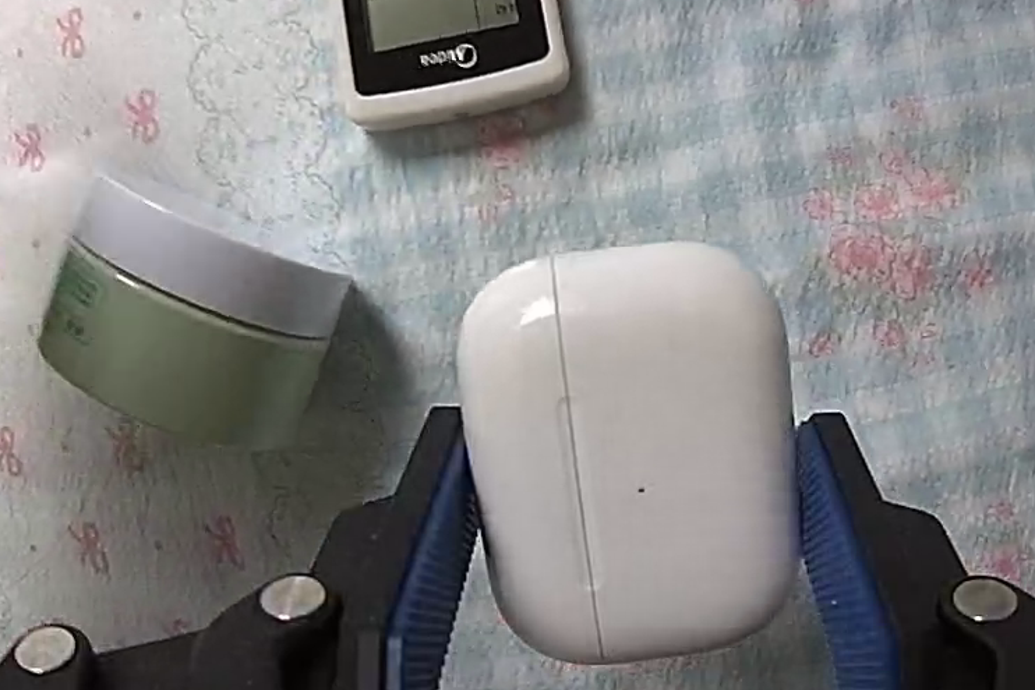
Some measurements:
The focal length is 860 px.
The longer of the white remote control and the white earbud case at pixel 626,400 in real life is the white remote control.
Left/right direction to push the white earbud case at pixel 626,400 to the white remote control: left.
In image terms, the vertical direction the white earbud case at pixel 626,400 must move to reach the white remote control is up.
toward the white remote control, the camera-relative depth direction for the white earbud case at pixel 626,400: farther
